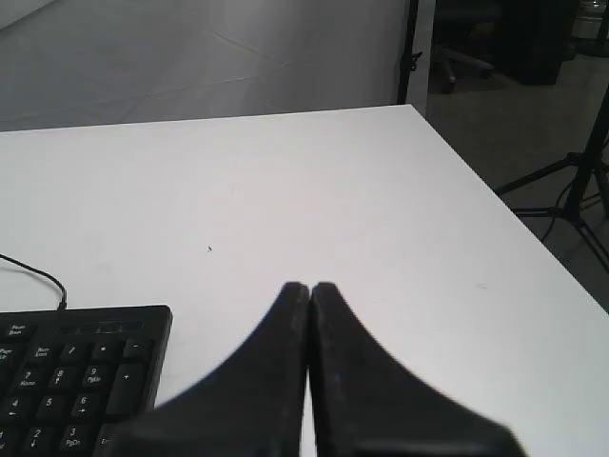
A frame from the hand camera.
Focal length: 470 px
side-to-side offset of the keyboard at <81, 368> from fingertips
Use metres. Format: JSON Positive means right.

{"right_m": -0.135}

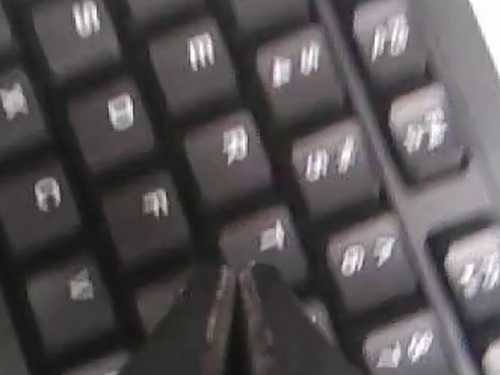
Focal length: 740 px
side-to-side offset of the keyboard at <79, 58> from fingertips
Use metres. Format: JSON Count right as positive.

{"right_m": -0.031}

